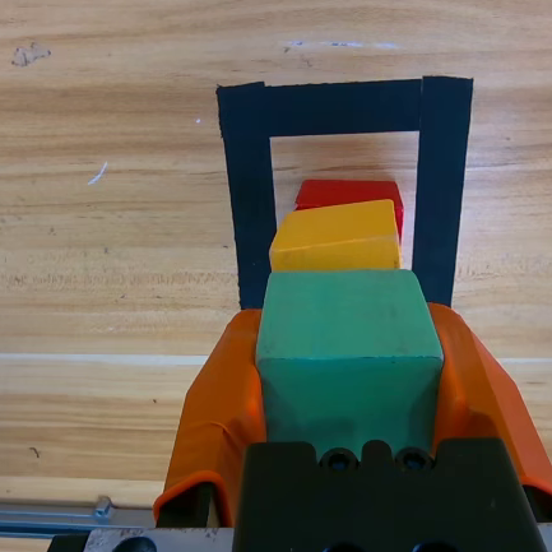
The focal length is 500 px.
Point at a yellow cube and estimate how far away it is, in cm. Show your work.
Pixel: (347, 236)
Endpoints: (275, 238), (397, 234)
Size in pixels = sqrt((397 - 275)^2 + (238 - 234)^2) = 122 px
Physical size ≈ 3.7 cm
Depth = focal length * physical size / size in pixels = 500 * 3.7 / 122 = 15.2 cm
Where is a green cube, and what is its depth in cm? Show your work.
Pixel: (347, 349)
Endpoints: (256, 363), (441, 363)
Size in pixels = 441 - 256 = 185 px
Physical size ≈ 4.0 cm
Depth = focal length * physical size / size in pixels = 500 * 4.0 / 185 = 10.8 cm
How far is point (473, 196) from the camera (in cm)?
21.6
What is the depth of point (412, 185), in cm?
21.6
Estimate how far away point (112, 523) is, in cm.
31.0
